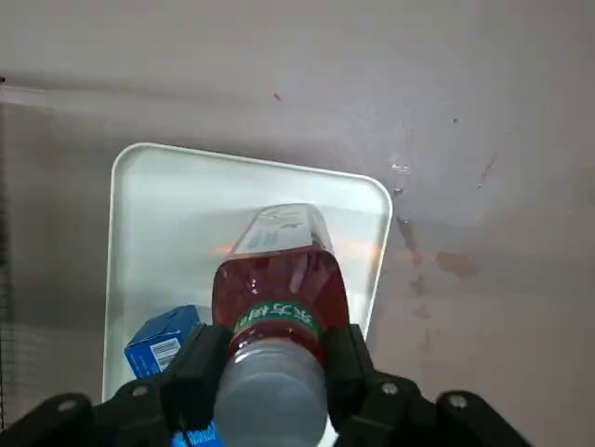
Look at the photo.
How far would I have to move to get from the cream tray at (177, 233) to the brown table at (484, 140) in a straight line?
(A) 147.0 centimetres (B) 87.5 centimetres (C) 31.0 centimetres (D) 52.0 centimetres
C
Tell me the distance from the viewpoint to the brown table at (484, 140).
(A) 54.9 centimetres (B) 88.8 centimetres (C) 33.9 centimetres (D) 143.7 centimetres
C
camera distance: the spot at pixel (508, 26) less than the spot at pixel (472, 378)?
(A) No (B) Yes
B
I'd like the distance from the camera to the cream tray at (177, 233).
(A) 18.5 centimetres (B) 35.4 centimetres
B
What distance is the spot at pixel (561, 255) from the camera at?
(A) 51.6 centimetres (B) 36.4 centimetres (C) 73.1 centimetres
B
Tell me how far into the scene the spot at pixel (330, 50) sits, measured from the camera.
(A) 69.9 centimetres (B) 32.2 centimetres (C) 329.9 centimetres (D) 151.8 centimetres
B
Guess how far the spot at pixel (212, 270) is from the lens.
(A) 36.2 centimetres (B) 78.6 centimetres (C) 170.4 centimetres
A
